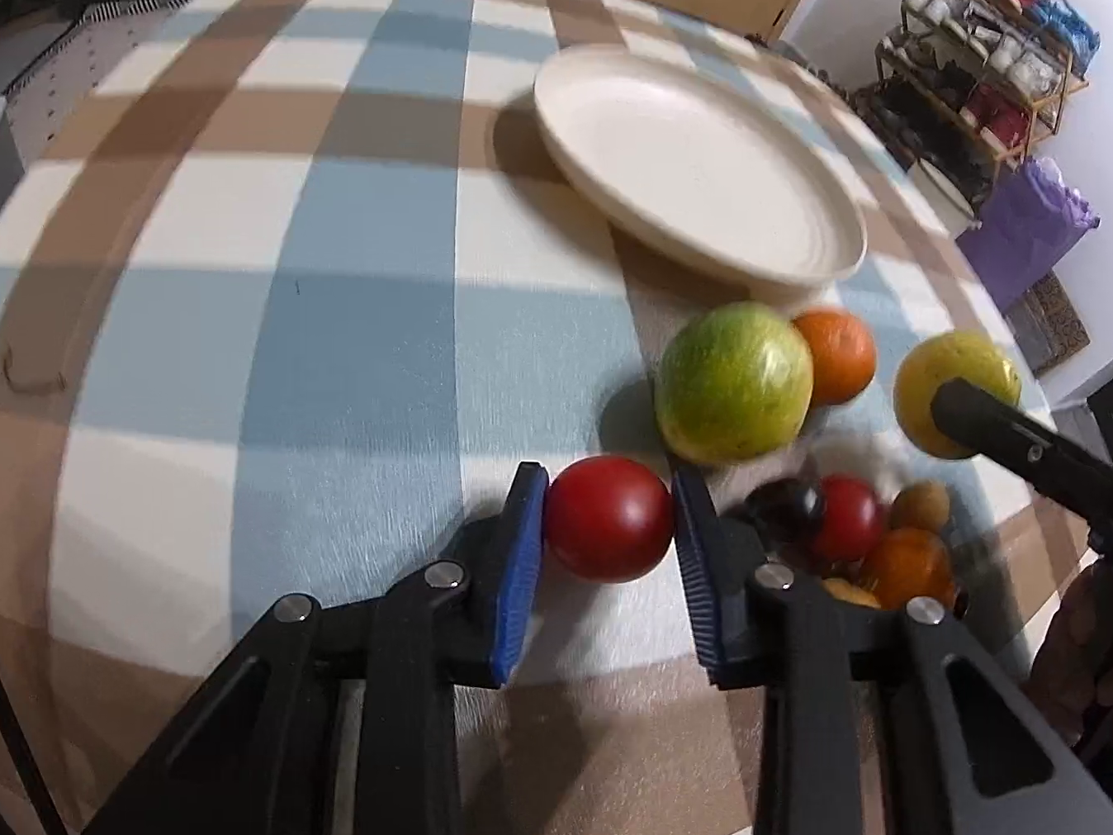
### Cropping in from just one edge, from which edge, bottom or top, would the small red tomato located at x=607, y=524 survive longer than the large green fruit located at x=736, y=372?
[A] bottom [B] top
B

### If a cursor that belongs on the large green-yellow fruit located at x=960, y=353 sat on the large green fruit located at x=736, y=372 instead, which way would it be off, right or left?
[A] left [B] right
A

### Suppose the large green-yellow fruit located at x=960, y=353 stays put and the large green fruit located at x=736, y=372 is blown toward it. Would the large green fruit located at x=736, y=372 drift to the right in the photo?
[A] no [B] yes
B

